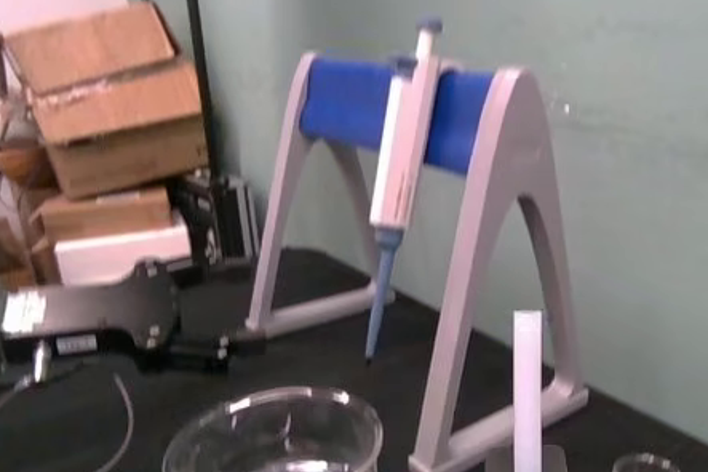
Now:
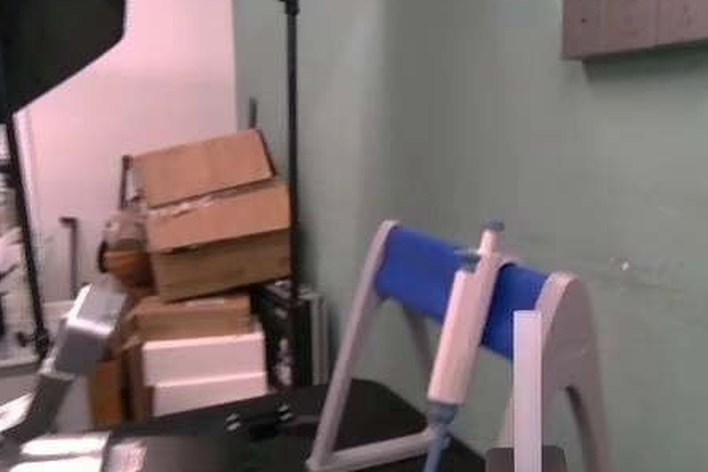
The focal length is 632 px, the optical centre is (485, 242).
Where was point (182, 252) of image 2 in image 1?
[83, 144]
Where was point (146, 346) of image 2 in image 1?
[57, 248]
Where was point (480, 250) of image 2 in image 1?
[416, 53]
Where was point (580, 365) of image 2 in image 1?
[535, 172]
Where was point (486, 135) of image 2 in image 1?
out of view
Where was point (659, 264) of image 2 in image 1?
[602, 103]
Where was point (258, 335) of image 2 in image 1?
[181, 229]
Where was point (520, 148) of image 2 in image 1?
out of view
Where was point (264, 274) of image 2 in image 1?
[180, 164]
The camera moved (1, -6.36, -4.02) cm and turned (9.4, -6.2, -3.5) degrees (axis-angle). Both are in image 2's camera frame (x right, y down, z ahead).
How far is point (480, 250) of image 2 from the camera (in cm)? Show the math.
In image 1: (416, 53)
Lens distortion: small
With the camera's turn undone = (416, 53) rotated by (-9.4, 6.2, 3.5) degrees = (494, 161)
Parallax in y = 161 − 250 = -89 px
Pixels from centre = 161 − 242 = -81 px
Depth = (focal length × move down − pixels from centre × move ahead) / parallax = (632 × (-6.36) − (-81) × (-4.02)) / (-89) = (-4019.52 − 325.62) / (-89) = -4345.14 / (-89) = 48.8 cm
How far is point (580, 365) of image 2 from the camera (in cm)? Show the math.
In image 1: (535, 172)
Lens distortion: small
With the camera's turn undone = (535, 172) rotated by (-9.4, 6.2, 3.5) degrees = (605, 281)
Parallax in y = 281 − 365 = -84 px
Pixels from centre = 281 − 242 = 39 px
Depth = (focal length × move down − pixels from centre × move ahead) / parallax = (632 × (-6.36) − 39 × (-4.02)) / (-84) = (-4019.52 − (-156.78)) / (-84) = -3862.74 / (-84) = 46.0 cm
